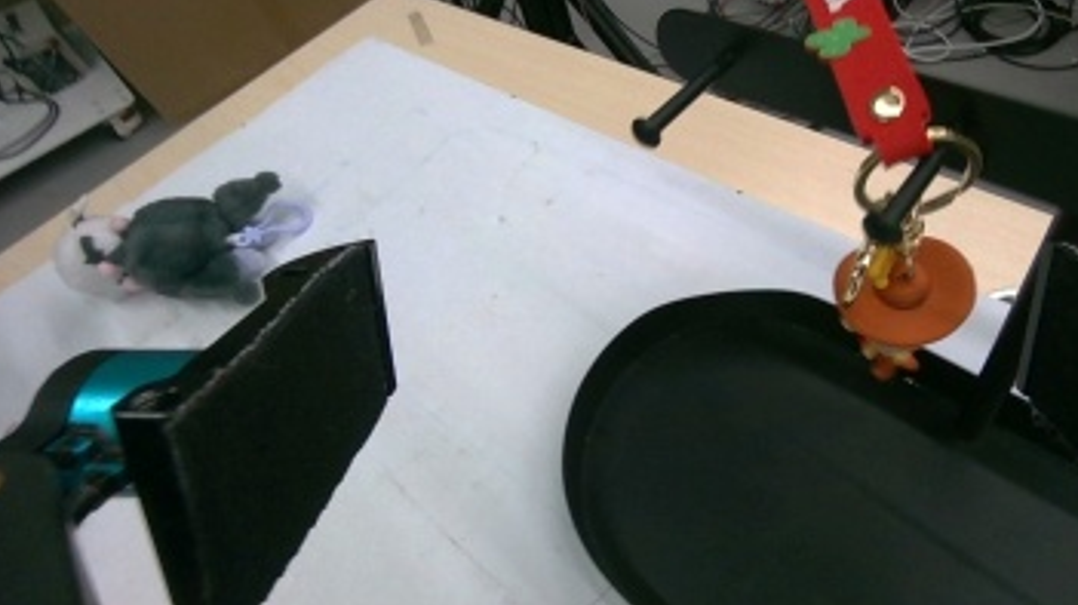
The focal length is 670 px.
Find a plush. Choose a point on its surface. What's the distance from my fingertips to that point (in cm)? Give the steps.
Where the fingertips would meet: at (684, 277), depth ≈ 11.2 cm
Plush: at (182, 250), depth ≈ 39.4 cm
Forward = object depth − fingertip depth = 39.4 − 11.2 = 28.2 cm
Right of the fingertips ≈ -27.6 cm
Down from the fingertips ≈ 0.0 cm
Straight-line distance = √(forward² + right² + down²) = √(28.2² + (-27.6)² + 0.0²) = 39.5 cm
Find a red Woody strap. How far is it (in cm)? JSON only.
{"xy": [855, 44], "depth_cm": 15.2}
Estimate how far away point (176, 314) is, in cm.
42.1
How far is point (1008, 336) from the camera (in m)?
0.230
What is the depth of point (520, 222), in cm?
41.6
